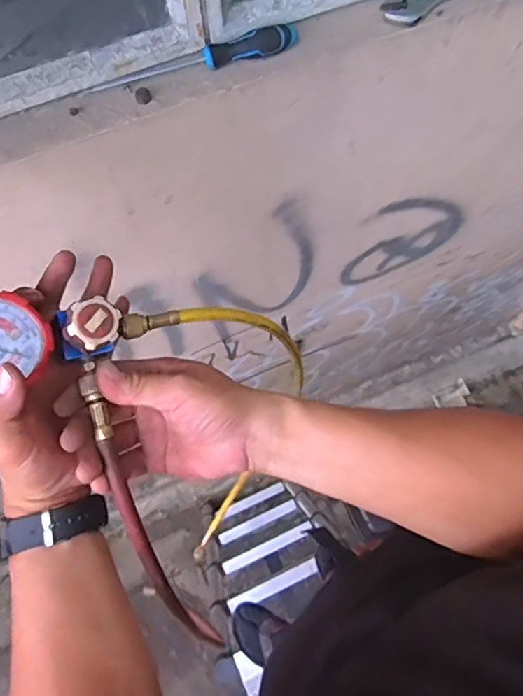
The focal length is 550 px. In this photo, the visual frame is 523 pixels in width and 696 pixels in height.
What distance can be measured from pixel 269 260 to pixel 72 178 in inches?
20.44

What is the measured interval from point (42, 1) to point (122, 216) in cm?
29.7

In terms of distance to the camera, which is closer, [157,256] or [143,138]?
[143,138]

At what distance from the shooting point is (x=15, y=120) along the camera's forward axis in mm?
608

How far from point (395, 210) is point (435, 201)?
114 millimetres

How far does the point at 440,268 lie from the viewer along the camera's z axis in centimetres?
150.9

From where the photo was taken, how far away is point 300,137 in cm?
76.9

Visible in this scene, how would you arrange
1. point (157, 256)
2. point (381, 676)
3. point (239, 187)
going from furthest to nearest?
1. point (157, 256)
2. point (239, 187)
3. point (381, 676)

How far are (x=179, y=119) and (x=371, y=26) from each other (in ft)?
0.887

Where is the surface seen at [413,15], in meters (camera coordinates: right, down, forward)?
(0.188, -0.411, 0.629)

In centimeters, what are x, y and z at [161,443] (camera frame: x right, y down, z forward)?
(-7.6, 6.8, 43.4)

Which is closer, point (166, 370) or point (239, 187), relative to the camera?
point (166, 370)

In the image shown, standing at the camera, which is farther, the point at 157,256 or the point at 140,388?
the point at 157,256

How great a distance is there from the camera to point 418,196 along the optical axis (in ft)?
3.589

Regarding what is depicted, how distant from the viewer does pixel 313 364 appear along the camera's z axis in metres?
1.999

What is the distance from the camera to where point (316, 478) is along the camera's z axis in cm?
43.1

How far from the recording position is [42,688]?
1.227ft

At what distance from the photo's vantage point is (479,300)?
215.0cm

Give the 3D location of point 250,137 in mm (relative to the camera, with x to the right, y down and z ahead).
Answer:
(-15, -289, 714)

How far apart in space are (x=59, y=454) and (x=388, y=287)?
1251 millimetres

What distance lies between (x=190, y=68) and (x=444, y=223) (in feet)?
2.706

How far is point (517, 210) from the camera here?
1.328m

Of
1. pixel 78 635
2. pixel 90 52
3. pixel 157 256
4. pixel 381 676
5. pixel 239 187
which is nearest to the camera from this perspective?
pixel 381 676
